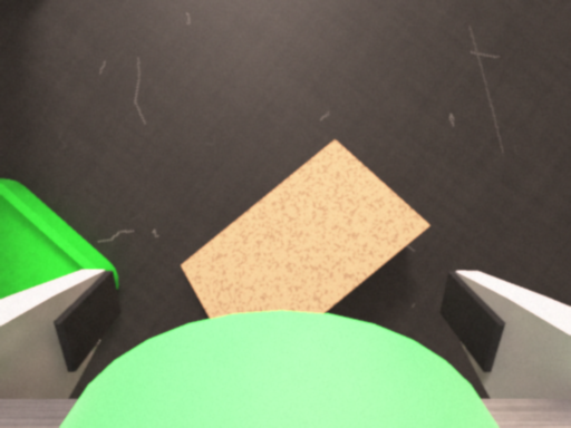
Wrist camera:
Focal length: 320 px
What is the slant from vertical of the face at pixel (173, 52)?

About 90°.

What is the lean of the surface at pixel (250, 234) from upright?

About 62°.

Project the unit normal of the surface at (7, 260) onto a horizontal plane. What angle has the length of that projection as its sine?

About 0°.

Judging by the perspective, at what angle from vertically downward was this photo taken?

About 1°.

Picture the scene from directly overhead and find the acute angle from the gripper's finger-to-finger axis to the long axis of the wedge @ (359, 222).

About 40°.

